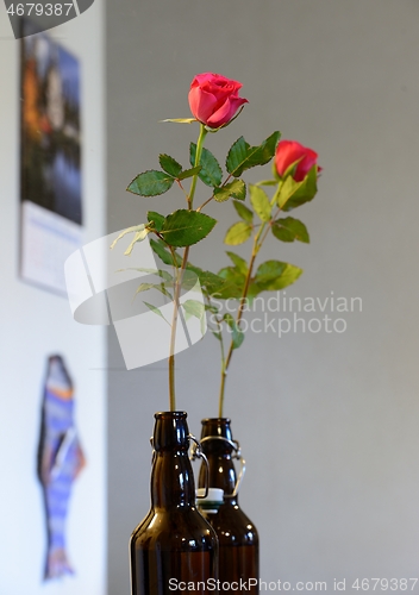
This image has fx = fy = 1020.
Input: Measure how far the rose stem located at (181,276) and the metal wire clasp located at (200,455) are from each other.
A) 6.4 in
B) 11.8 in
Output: A
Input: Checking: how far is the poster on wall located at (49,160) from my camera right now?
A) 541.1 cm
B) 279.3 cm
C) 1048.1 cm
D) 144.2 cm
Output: D
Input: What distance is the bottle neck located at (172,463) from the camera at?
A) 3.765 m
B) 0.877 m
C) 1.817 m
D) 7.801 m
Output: B
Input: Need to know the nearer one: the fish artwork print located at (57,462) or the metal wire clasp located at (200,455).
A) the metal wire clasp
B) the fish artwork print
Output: A
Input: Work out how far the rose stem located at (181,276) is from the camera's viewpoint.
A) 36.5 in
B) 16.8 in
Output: A
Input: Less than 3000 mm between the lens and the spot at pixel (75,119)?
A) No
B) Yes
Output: B
